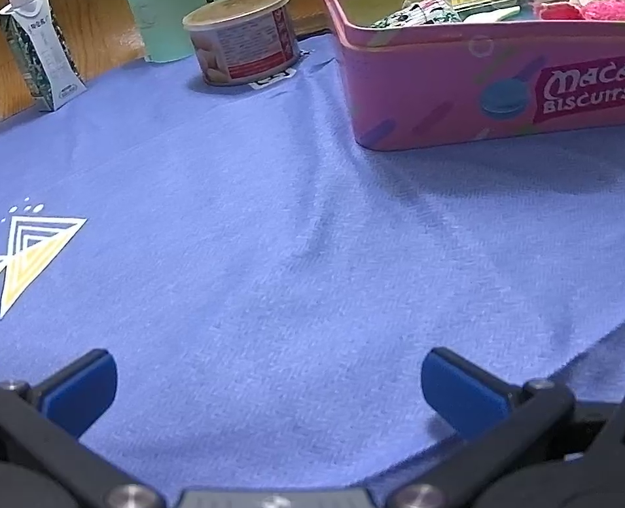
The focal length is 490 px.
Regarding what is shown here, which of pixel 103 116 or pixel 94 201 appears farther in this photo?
pixel 103 116

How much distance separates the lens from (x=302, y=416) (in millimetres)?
159

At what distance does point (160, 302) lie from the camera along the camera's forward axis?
204mm

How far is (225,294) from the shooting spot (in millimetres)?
201

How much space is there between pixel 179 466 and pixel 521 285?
14.4 cm

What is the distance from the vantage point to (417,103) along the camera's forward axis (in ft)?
0.753

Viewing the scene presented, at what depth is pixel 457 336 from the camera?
171 mm

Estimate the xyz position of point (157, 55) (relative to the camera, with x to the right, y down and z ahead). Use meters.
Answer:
(-0.149, -0.194, 0.433)

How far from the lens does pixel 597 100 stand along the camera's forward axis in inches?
9.00

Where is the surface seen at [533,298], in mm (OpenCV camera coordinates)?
(86, 18, 177)

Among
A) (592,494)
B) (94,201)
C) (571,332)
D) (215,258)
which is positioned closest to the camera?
(592,494)

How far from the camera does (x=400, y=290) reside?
189 millimetres

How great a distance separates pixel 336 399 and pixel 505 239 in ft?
0.327

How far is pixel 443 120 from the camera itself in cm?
23.7

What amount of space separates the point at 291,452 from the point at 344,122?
18.9 cm

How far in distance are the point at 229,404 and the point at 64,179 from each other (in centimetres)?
21.5

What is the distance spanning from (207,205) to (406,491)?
0.201 m

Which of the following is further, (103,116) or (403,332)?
(103,116)

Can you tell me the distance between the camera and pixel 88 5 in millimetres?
459

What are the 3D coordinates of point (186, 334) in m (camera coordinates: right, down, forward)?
(-0.050, 0.032, 0.190)

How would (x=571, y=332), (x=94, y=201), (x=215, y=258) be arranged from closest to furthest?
(x=571, y=332), (x=215, y=258), (x=94, y=201)

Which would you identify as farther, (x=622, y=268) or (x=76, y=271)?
(x=76, y=271)
